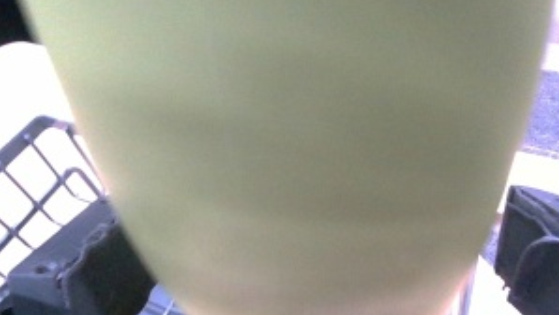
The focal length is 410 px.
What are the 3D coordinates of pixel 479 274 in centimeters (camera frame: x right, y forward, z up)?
(12.6, 24.8, -7.4)

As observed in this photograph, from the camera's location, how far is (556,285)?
0.230 feet

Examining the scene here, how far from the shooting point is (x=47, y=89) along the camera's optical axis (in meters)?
0.432

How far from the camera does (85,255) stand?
2.72 inches

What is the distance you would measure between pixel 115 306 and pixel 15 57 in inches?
19.97

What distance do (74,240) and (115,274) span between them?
10 millimetres

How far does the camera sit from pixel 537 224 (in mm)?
74

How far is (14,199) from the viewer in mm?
335

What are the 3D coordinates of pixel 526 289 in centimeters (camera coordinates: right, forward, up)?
(4.8, 7.5, -2.5)

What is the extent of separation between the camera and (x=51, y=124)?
0.234 m

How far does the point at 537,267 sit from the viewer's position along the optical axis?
7.3 cm

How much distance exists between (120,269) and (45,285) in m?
0.017

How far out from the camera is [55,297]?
64mm

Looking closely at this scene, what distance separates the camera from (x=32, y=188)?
34.2cm

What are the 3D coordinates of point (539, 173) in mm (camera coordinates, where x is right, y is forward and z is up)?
(194, 296, -12)

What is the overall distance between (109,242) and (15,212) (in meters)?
0.308

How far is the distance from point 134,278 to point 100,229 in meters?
0.015
